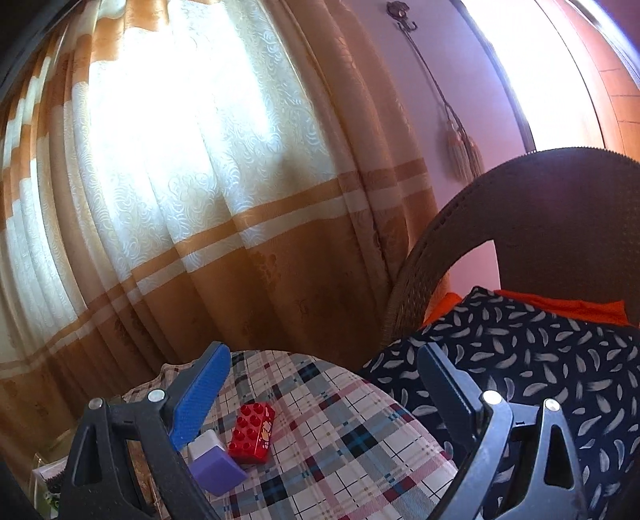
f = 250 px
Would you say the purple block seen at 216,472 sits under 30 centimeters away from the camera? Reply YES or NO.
YES.

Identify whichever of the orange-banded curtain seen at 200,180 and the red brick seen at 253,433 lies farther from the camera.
The orange-banded curtain, I'd say.

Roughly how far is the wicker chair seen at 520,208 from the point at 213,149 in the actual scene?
I get 56.3 centimeters.

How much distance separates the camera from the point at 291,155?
I'd estimate 45.2 centimeters.

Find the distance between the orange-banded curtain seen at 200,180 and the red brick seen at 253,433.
47.6 centimeters or so.

